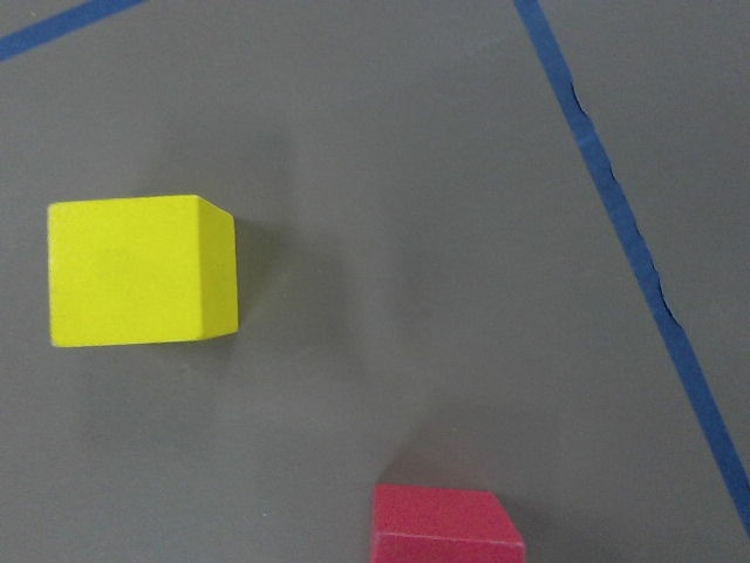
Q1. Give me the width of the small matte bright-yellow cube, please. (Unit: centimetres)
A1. 6.5

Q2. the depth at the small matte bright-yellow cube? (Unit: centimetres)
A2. 18.1

